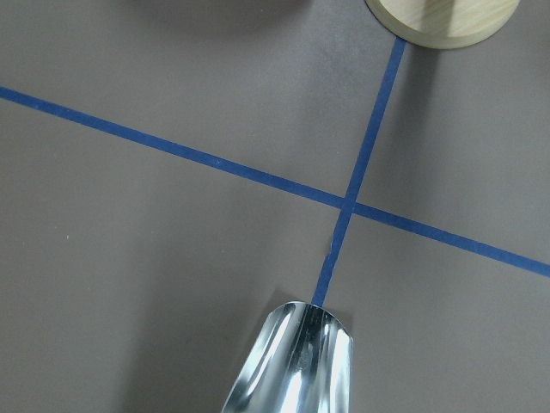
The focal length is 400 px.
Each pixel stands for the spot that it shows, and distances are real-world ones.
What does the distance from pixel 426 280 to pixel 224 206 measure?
0.182 metres

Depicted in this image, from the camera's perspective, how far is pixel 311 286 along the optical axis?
0.335 meters

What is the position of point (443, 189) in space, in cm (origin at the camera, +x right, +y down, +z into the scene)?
(14.4, -1.3, 34.2)

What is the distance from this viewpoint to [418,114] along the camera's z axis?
0.349 m

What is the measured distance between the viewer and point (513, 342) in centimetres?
33.1

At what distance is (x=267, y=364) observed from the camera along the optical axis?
30.8 centimetres

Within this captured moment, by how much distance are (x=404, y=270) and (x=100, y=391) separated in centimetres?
27.1

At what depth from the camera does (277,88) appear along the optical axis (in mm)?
351

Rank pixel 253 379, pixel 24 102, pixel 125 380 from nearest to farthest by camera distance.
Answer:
pixel 253 379
pixel 125 380
pixel 24 102

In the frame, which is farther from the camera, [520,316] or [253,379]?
[520,316]

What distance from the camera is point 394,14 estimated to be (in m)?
0.347

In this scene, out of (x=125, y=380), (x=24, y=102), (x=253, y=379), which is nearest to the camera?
(x=253, y=379)

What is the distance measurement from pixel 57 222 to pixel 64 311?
0.246 feet

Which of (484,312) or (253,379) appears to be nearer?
(253,379)

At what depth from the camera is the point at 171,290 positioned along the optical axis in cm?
33.5

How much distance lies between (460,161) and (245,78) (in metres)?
0.201

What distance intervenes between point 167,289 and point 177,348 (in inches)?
1.92

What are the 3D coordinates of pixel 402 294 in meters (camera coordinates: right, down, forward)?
(0.106, 0.075, 0.334)

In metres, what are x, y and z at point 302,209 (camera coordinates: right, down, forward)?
(0.022, 0.004, 0.341)

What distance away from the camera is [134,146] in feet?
1.135

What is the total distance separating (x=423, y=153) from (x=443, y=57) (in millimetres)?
90

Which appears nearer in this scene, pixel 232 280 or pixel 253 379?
pixel 253 379

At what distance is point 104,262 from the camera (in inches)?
13.25
